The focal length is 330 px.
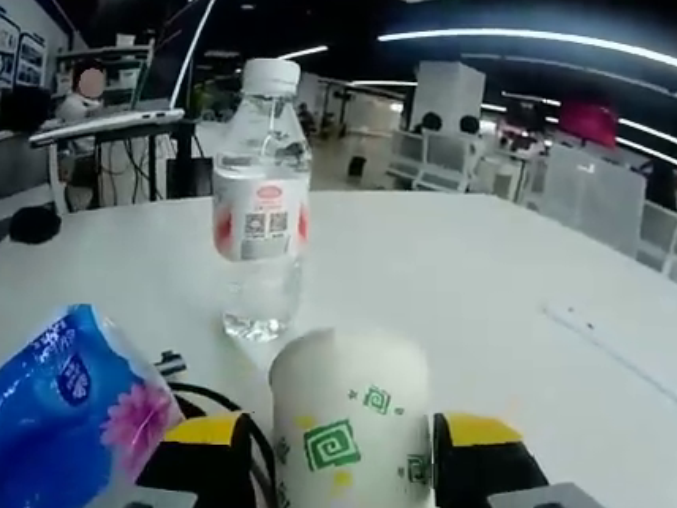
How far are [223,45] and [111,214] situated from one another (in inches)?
213.10

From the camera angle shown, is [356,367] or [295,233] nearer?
[356,367]

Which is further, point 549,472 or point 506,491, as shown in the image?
point 549,472

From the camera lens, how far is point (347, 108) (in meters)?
4.696

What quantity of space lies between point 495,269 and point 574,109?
3135mm

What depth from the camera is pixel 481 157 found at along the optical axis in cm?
287.1

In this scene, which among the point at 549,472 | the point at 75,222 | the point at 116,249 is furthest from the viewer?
the point at 75,222

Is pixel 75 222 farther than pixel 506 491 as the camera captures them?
Yes

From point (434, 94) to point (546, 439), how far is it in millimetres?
5036

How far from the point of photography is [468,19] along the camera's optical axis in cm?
309.4

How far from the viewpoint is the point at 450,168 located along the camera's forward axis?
286.4cm

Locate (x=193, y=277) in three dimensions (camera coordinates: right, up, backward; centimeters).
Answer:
(-13.3, -2.1, -28.8)

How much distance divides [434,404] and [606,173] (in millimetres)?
1325

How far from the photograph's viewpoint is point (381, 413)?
9.6 cm

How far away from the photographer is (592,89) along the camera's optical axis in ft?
10.072

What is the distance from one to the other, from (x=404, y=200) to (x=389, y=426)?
630 millimetres

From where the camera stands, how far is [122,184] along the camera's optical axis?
131.0 cm

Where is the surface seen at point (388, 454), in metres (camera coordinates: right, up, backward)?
(0.015, -0.060, -0.086)

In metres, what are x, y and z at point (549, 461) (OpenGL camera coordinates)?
(0.127, -0.122, -0.142)

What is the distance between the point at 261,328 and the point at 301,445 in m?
0.136

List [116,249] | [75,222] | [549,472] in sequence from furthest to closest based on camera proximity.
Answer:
[75,222], [116,249], [549,472]

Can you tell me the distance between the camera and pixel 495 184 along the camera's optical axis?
307.1 cm

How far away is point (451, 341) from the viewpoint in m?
0.252
